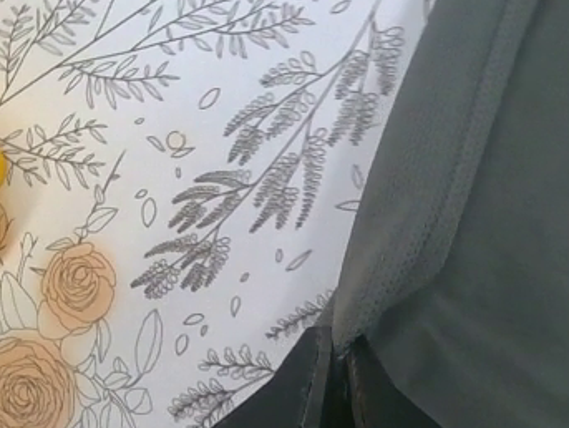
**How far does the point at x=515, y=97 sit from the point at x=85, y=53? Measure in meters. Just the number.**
0.134

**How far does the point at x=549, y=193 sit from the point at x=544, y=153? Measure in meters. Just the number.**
0.011

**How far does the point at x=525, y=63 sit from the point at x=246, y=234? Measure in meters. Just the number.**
0.092

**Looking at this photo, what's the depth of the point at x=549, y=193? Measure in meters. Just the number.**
0.169

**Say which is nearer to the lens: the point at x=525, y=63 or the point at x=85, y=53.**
point at x=525, y=63

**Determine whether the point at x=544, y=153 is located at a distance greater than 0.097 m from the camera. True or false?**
True

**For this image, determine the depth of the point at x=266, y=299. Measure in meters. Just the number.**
0.193

